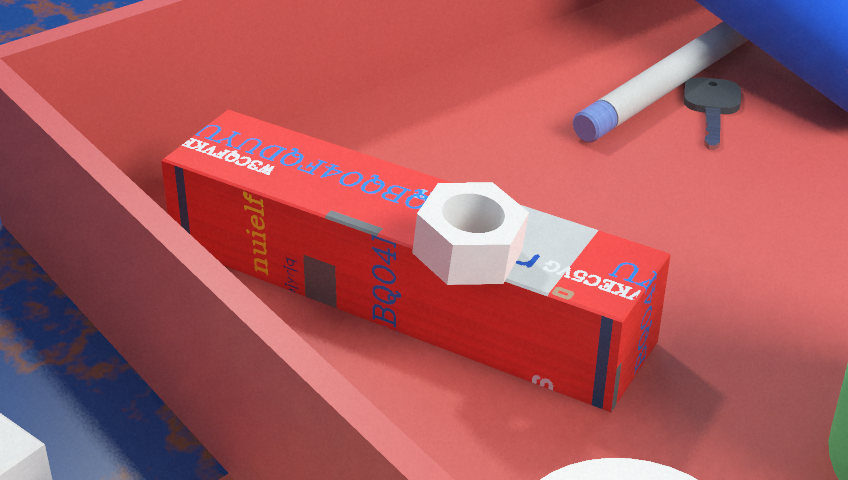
Camera-to-box at (368, 268) range? Tell me briefly. Depth: 48.5 cm.
Which of the marker at (655, 82) and the nut at (467, 249) is at the front, depth-wise? Answer in a sentence. That's the nut.
If I'm looking through this camera, how far away is the key at (712, 103)? Answer in a sentence. It's roughly 61.6 cm from the lens.
Please tell me the depth of pixel (367, 460) as seen from the camera. Answer in a sentence. It's roughly 35.6 cm from the lens.
how much further is pixel (669, 45) than pixel (68, 149) from the cam
Tell me briefly. By about 20.9 cm.
How big is the depth gap between pixel (663, 319) and pixel (326, 468)? Tell me briefly. About 12.4 cm.
At what distance from the camera does pixel (569, 438) appear? Tell me briefly. Approximately 45.4 cm.
From the nut at (467, 249), how far is the marker at (655, 82)? Tell me briefly. Roughly 20.3 cm.
